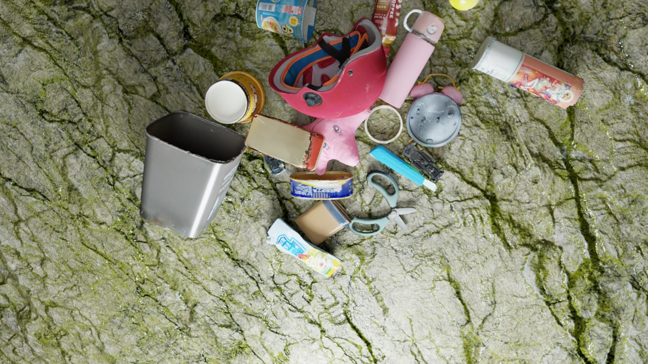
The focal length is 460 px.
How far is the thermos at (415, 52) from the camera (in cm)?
98.1
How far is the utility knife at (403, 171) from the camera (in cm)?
107.6
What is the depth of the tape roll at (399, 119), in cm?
105.5
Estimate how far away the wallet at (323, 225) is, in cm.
112.6
